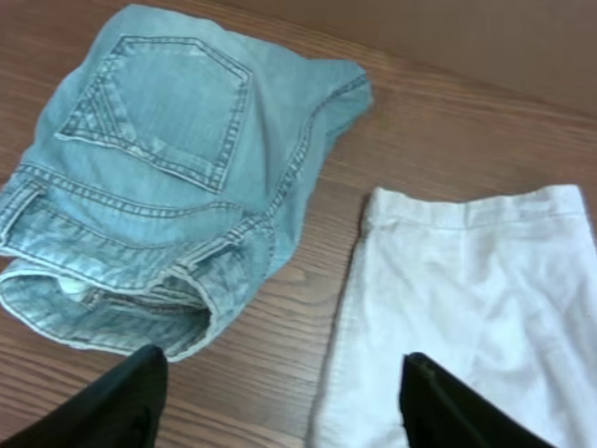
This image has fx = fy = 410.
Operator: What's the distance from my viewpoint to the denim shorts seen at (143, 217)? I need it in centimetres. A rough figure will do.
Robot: 30 centimetres
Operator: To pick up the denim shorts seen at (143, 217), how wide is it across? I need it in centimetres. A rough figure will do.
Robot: 22 centimetres
